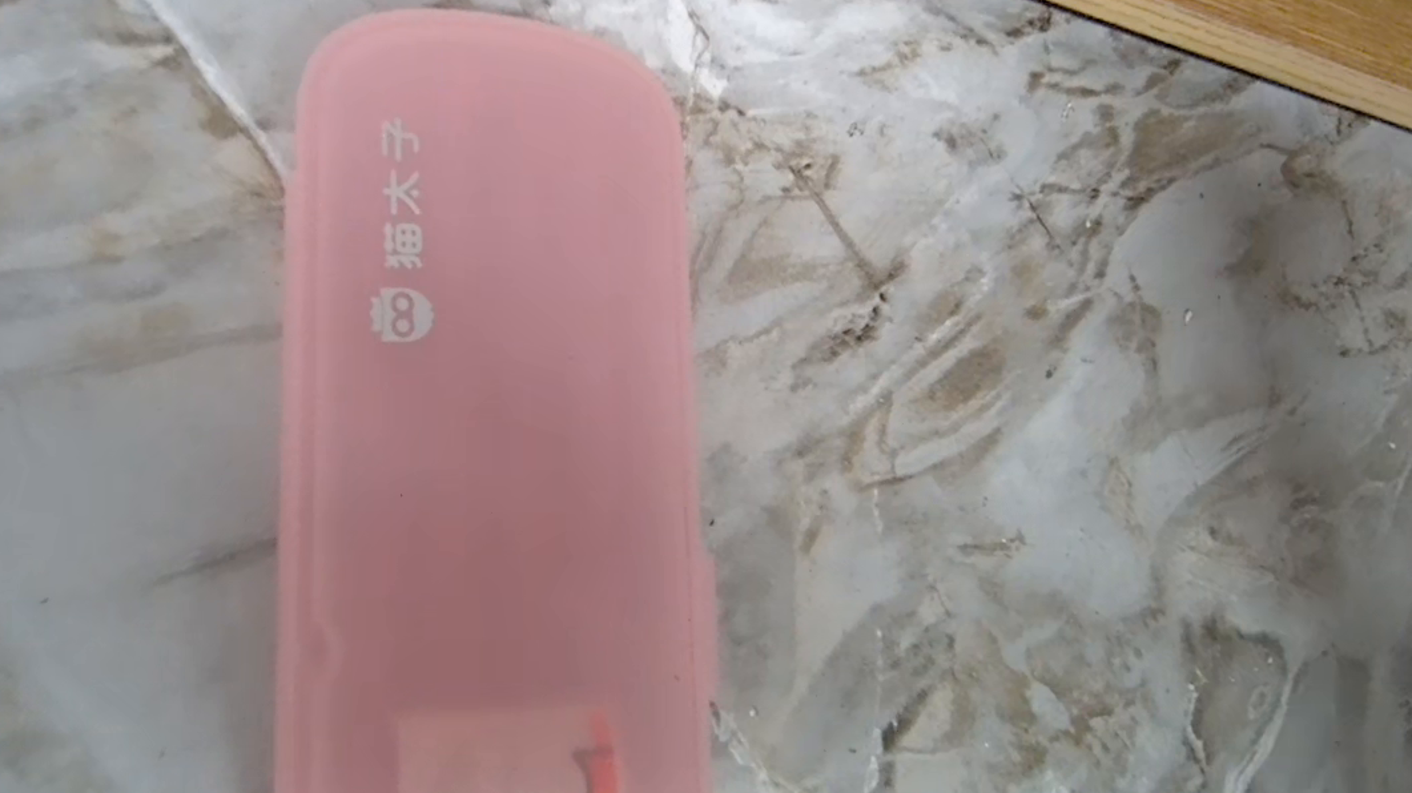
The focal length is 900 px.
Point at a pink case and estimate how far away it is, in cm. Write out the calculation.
Pixel: (497, 592)
Edges: (282, 592), (709, 592)
Size in pixels = 709 - 282 = 427 px
Real size: about 7.5 cm
Depth = focal length * real size / size in pixels = 900 * 7.5 / 427 = 15.8 cm
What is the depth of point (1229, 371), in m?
0.233
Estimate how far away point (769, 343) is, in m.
0.196
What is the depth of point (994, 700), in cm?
20.0
